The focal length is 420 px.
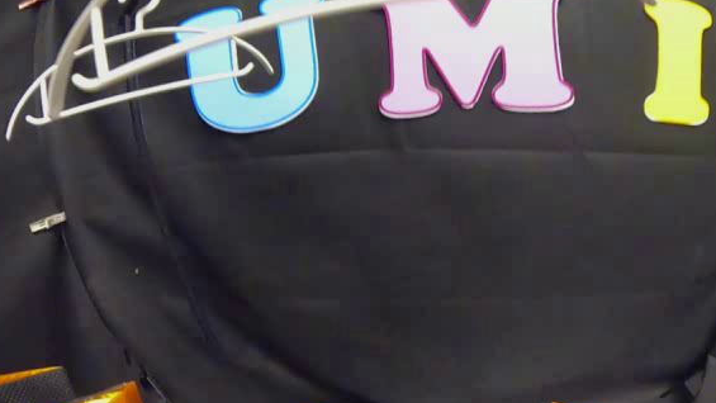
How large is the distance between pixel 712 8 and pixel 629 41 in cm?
24.8

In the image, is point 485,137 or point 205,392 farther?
point 205,392

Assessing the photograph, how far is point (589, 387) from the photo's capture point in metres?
0.797

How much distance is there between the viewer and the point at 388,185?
2.333 ft

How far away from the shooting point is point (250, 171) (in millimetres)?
763

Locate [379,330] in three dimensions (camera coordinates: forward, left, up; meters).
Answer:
(0.830, -0.040, -0.311)

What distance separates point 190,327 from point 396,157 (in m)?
0.762

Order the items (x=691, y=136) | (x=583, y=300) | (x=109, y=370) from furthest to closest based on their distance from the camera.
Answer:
(x=109, y=370), (x=583, y=300), (x=691, y=136)

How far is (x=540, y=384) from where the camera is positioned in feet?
2.657

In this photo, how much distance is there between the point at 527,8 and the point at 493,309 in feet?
2.146

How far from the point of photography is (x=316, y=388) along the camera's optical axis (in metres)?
1.006

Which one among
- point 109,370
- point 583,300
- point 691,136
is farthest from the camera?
point 109,370

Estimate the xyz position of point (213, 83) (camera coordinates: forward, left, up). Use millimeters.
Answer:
(724, 286, 260)

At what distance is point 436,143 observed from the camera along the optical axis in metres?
0.669

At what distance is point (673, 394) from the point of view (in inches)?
31.59

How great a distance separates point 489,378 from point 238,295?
626mm

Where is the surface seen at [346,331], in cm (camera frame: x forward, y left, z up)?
(85.3, 3.2, -32.1)

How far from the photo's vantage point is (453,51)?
613 mm

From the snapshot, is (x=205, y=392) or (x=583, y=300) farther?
(x=205, y=392)

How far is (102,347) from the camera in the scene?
3.300 feet

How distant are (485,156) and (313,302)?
48.9 centimetres

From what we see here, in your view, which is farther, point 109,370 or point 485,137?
point 109,370

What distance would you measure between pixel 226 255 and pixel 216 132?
293 millimetres
